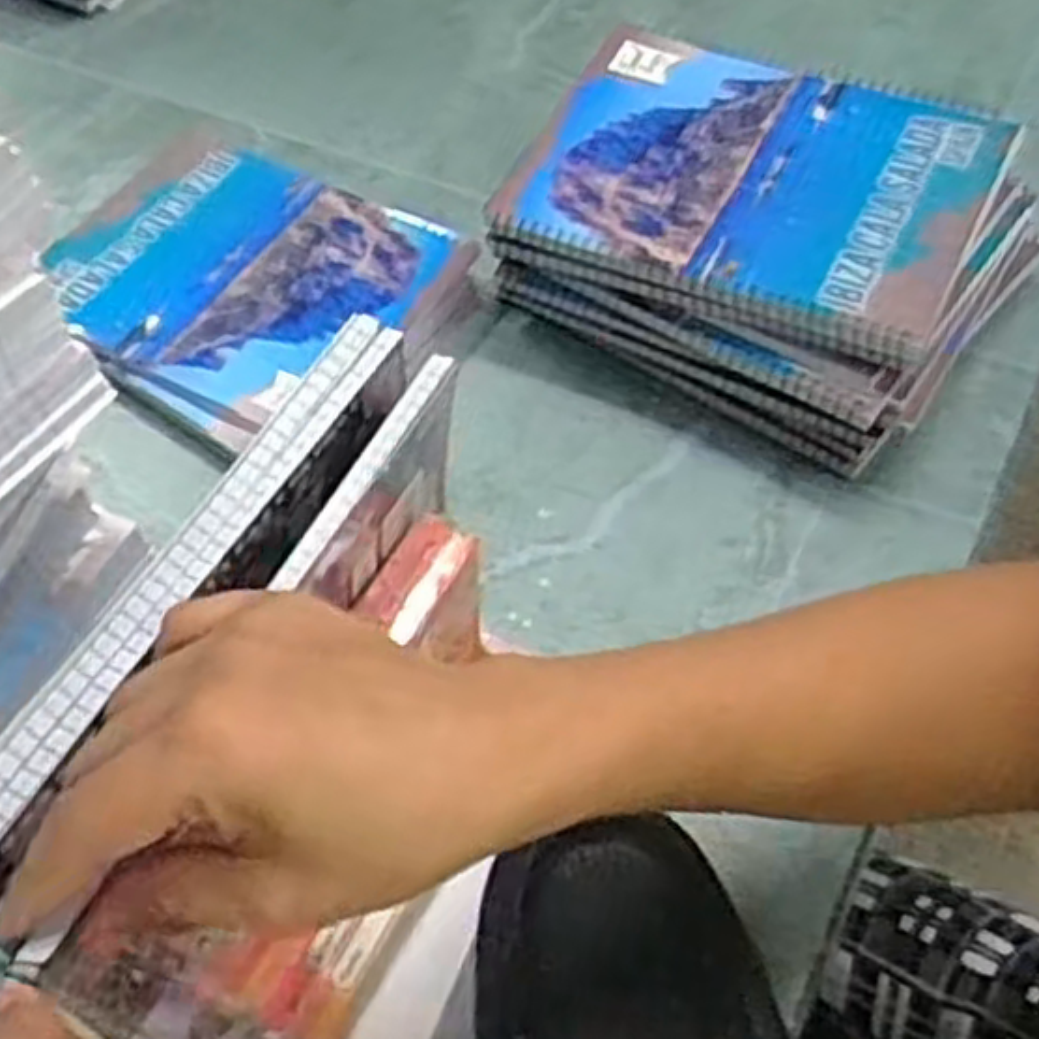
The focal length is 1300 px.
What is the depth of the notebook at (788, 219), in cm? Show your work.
Edges: (546, 130), (969, 255)
Physical size: about 20.3 cm
Apparent size = sqrt((969 - 546)^2 + (255 - 130)^2) = 441 px
Distance from the camera = focal length * physical size / apparent size = 1300 * 20.3 / 441 = 59.8 cm
